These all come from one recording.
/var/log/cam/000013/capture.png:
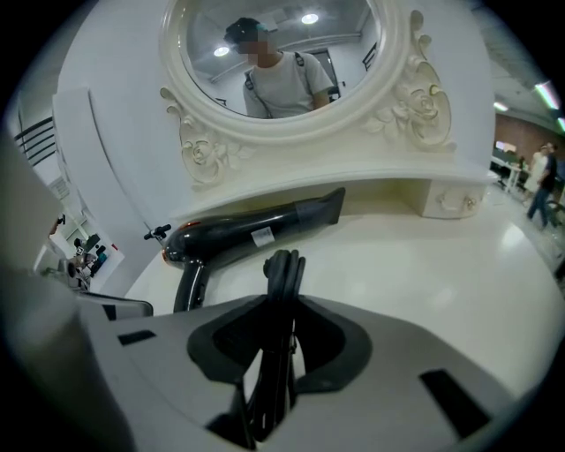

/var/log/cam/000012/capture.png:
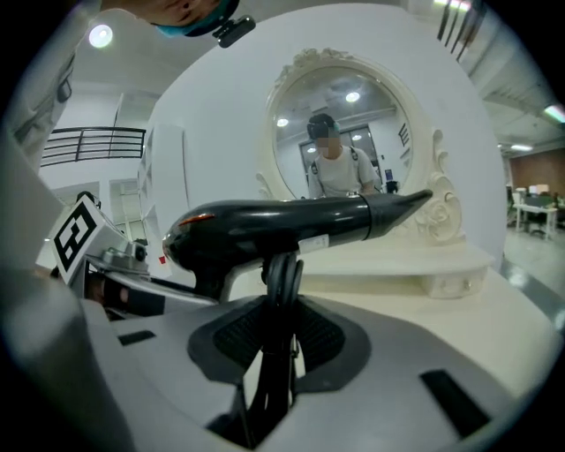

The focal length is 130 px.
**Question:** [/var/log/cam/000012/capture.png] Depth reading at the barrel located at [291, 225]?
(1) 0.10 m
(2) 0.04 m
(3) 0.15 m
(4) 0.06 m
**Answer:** (1) 0.10 m

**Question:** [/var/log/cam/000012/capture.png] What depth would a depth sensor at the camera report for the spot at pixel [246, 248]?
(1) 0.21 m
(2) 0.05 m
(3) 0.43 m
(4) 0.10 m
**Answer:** (4) 0.10 m

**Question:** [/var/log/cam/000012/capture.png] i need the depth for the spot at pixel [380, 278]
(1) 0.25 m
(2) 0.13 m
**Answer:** (1) 0.25 m

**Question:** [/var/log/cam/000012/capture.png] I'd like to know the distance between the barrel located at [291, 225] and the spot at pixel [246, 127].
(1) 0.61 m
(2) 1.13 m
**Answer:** (1) 0.61 m

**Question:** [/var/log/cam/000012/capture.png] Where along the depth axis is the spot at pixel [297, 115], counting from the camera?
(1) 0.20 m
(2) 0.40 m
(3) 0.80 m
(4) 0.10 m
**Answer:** (2) 0.40 m

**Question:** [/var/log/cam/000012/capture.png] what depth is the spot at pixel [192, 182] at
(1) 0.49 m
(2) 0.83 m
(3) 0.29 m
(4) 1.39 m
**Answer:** (2) 0.83 m

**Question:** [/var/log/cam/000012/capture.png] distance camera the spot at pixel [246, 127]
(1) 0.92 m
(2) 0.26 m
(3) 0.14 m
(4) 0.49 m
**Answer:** (4) 0.49 m

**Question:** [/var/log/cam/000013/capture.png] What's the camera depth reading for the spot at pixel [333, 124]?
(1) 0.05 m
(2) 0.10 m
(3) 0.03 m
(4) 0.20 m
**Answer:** (4) 0.20 m

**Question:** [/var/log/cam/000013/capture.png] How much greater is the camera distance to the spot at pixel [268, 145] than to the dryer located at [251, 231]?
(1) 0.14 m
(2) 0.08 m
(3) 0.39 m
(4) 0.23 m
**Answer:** (2) 0.08 m

